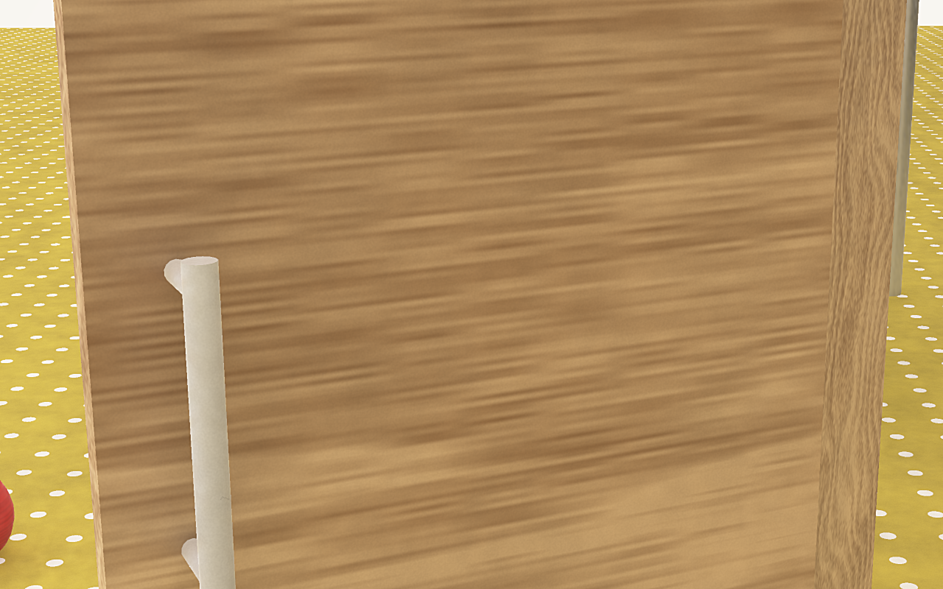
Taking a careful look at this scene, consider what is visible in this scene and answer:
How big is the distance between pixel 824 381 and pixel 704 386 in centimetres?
5.4

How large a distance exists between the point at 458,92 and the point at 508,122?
0.02 m

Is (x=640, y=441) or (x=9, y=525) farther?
(x=9, y=525)

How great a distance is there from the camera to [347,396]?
1.732 feet

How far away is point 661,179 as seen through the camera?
1.831 feet

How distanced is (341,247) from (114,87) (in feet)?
0.29

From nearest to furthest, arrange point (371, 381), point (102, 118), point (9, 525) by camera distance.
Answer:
point (102, 118) < point (371, 381) < point (9, 525)

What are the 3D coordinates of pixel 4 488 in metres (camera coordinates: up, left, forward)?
(-0.150, 0.361, 1.223)

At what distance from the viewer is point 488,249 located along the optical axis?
21.13 inches

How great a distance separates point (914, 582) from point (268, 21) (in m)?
0.85

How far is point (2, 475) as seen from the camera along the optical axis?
1.41 metres

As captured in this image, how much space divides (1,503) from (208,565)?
0.78 metres

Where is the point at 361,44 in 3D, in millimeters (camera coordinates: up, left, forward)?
(79, 35, 501)

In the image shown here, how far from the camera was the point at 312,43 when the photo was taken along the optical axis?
49.4 cm

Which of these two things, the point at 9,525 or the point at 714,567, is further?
the point at 9,525

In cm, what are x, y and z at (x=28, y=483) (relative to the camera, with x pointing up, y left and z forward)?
(-16.6, 38.9, 139.0)

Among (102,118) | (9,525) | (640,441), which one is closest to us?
(102,118)

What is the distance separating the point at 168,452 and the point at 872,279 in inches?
13.86

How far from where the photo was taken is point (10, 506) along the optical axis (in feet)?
4.00

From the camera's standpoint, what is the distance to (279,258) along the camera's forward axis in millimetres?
507

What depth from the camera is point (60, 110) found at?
358.4cm

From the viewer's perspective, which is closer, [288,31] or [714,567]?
[288,31]

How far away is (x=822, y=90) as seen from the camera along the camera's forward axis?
1.895 feet
